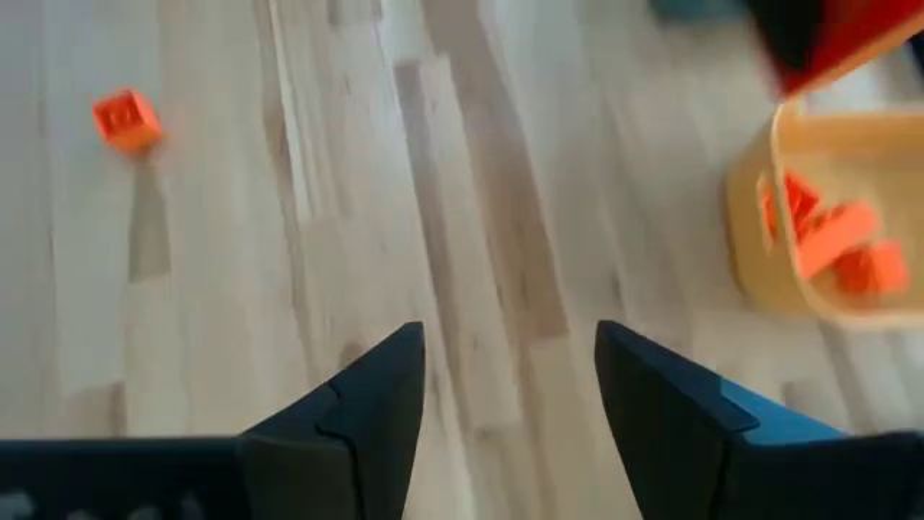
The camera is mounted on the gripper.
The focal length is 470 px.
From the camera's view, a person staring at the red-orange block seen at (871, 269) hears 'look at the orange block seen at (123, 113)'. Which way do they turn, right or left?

left

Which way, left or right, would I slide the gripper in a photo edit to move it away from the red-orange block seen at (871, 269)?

left

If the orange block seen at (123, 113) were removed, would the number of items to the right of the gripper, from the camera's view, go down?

no

